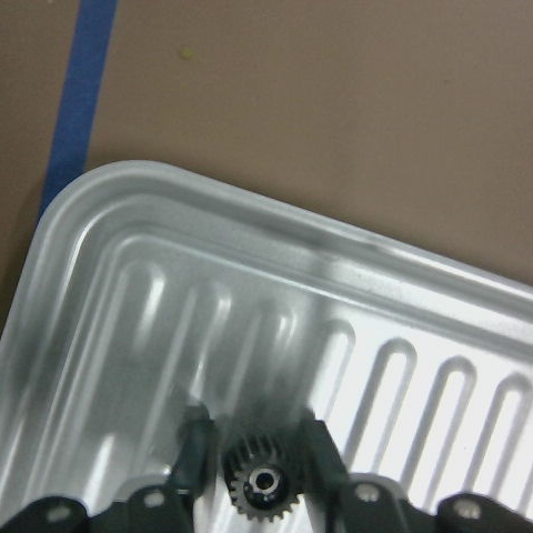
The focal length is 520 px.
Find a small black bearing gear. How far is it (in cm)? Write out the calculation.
Position in the image: (261, 472)
Edge pixels: (229, 488), (297, 467)
Apparent span = √((297 - 229)² + (488 - 467)²) = 71 px
Actual span ≈ 2.0 cm
Distance = focal length × actual span / apparent span = 520 × 2.0 / 71 = 14.6 cm
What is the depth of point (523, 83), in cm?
15.9
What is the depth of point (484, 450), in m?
0.162
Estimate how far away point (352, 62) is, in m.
0.154
